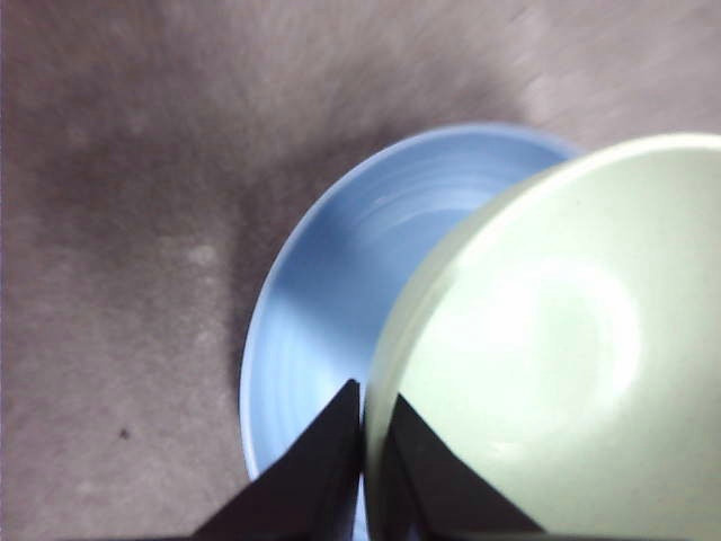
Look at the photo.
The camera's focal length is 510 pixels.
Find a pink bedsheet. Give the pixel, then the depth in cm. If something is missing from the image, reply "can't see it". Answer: can't see it
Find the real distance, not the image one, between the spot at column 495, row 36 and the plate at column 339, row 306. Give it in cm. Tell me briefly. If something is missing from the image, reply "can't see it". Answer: 15 cm
